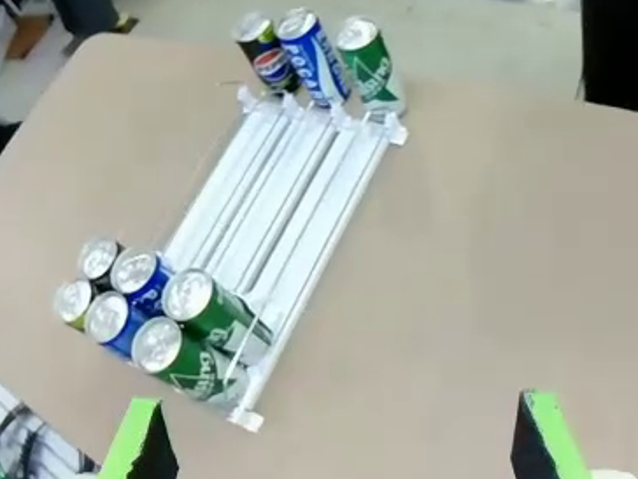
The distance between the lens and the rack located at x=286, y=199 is 29 in.
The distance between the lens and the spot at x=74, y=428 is 28 in.
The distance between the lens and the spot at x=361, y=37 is 26 in.
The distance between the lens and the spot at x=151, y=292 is 23 in.
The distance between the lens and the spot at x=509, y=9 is 78 in.
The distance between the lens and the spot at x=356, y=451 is 23 in.
